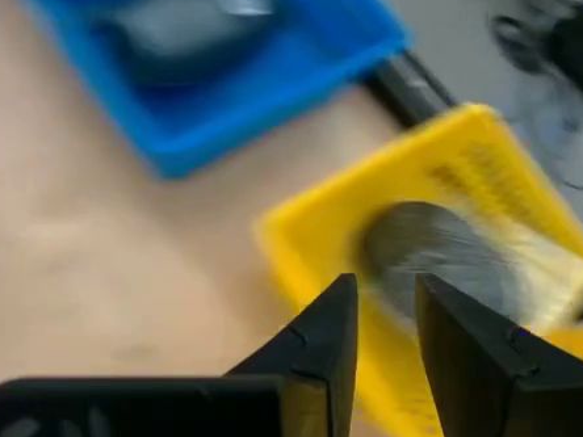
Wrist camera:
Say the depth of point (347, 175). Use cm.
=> 18.0 cm
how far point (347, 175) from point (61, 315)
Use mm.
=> 129 mm
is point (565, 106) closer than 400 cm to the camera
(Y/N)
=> Y
